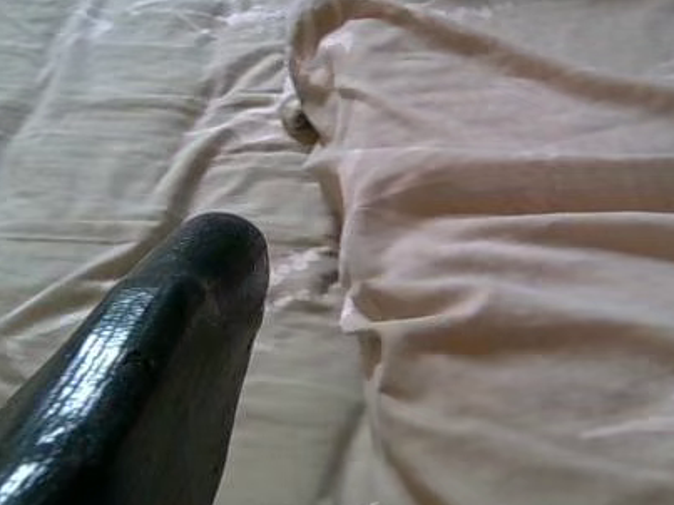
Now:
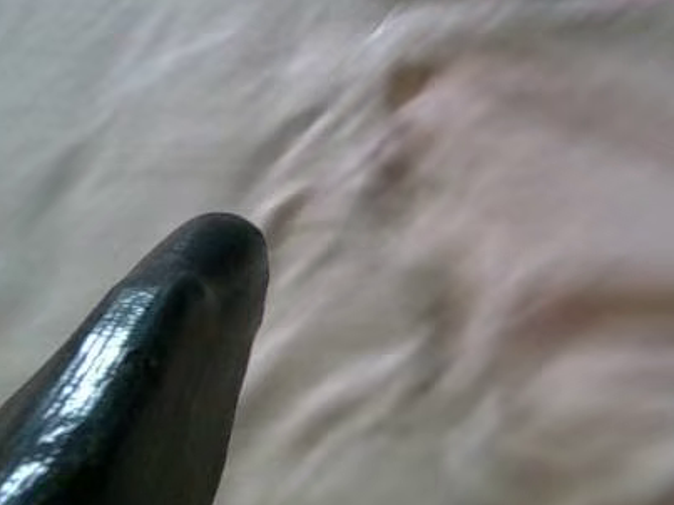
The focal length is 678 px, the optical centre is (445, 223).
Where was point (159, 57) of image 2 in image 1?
[118, 6]
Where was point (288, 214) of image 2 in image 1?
[229, 137]
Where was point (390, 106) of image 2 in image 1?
[316, 40]
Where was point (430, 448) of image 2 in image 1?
[336, 320]
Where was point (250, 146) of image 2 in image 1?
[197, 82]
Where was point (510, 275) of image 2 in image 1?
[390, 158]
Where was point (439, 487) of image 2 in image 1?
[340, 349]
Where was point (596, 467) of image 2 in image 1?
[438, 293]
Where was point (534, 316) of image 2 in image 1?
[406, 189]
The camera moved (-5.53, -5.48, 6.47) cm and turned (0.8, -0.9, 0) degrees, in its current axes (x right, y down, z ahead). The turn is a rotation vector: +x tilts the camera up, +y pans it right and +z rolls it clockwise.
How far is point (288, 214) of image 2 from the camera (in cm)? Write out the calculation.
In image 1: (229, 137)
Lens distortion: small
With the camera's turn undone = (229, 137) rotated by (-0.8, 0.9, 0) degrees = (241, 147)
Parallax in y = 147 − 214 = -67 px
Pixels from centre = 147 − 223 = -76 px
Depth = (focal length × move down − pixels from centre × move ahead) ÷ parallax = (678 × (-5.48) − (-76) × 6.47) ÷ (-67) = (-3715.44 − (-491.72)) ÷ (-67) = -3223.72 ÷ (-67) = 48.1 cm
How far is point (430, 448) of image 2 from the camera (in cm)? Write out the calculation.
In image 1: (336, 320)
Lens distortion: small
With the camera's turn undone = (336, 320) rotated by (-0.8, 0.9, 0) degrees = (347, 329)
Parallax in y = 329 − 448 = -119 px
Pixels from centre = 329 − 223 = 106 px
Depth = (focal length × move down − pixels from centre × move ahead) ÷ parallax = (678 × (-5.48) − 106 × 6.47) ÷ (-119) = (-3715.44 − 685.82) ÷ (-119) = -4401.26 ÷ (-119) = 37.0 cm
